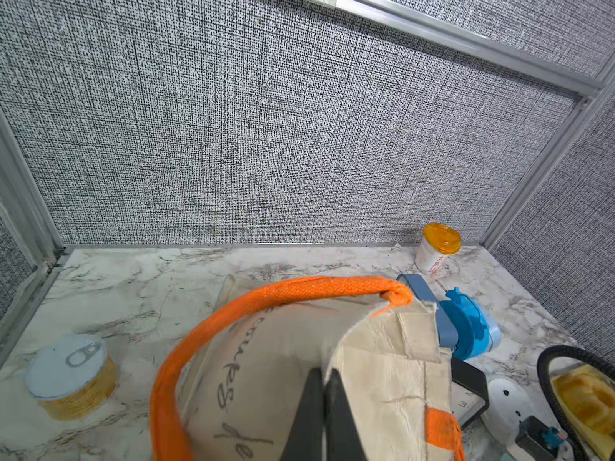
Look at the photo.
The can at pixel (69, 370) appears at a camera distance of 31 centimetres.
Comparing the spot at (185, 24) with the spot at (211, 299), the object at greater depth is the spot at (211, 299).
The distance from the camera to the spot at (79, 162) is 47 centimetres.
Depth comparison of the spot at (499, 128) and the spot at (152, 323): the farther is the spot at (499, 128).
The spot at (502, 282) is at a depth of 70 centimetres.
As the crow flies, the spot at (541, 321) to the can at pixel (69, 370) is 92 centimetres.
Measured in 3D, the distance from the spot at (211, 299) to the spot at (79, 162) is 32 centimetres.
